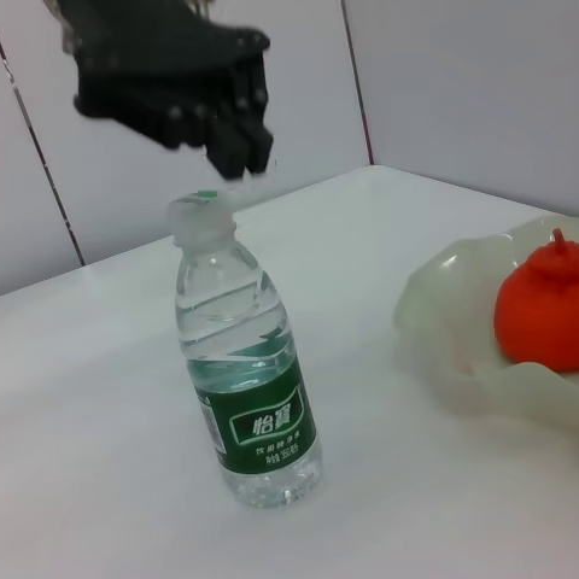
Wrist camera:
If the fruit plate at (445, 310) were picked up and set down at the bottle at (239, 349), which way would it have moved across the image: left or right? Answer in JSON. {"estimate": "left"}
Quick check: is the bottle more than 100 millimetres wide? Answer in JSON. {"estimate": false}
